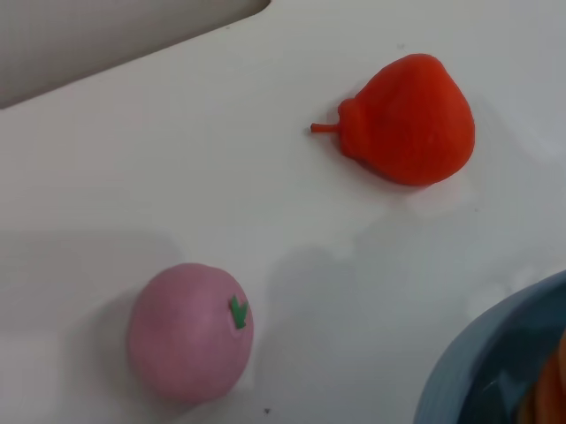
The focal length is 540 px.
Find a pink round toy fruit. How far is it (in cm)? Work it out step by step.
Position in the image: (191, 324)
Edges: (176, 400), (205, 266)
Apparent size = sqrt((205 - 176)^2 + (400 - 266)^2) = 137 px
Physical size ≈ 6.0 cm
Depth = focal length * physical size / apparent size = 540 * 6.0 / 137 = 23.6 cm
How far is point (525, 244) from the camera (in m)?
0.365
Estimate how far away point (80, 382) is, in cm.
25.6
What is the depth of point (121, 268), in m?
0.286
